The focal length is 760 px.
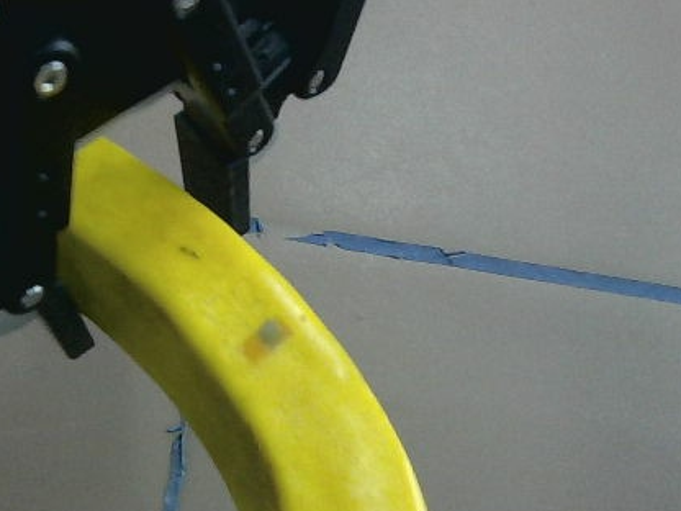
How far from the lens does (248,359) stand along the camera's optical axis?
137 mm

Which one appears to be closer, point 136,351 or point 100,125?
point 100,125

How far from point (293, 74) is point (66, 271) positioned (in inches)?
2.39

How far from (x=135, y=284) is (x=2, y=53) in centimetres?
5.9

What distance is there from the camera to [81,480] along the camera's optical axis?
32.2 cm

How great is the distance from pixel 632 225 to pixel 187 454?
0.287 metres

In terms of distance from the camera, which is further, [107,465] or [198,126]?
[107,465]

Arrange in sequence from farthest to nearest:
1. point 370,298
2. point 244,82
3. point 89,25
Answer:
1. point 370,298
2. point 244,82
3. point 89,25

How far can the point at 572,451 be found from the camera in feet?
1.271

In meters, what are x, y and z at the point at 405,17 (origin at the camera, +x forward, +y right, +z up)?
(0.482, 0.040, 0.150)

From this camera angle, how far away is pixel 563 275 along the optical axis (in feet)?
1.412

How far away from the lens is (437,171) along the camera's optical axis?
1.442 feet

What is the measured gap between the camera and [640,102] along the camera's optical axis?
19.69 inches

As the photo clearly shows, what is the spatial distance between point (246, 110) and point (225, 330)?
40 mm

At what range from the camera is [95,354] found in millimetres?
347

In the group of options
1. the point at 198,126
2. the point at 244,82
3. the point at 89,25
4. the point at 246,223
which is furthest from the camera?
the point at 246,223

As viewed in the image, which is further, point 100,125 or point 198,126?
point 198,126

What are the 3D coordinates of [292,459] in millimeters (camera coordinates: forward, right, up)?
(131, -8, -35)

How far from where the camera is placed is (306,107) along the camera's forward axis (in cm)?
43.6

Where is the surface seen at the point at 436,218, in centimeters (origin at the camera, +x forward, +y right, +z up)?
(42.5, 5.3, 2.0)

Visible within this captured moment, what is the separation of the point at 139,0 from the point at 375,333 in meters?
0.301

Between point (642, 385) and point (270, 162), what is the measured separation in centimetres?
23.0

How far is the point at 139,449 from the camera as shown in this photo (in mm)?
334
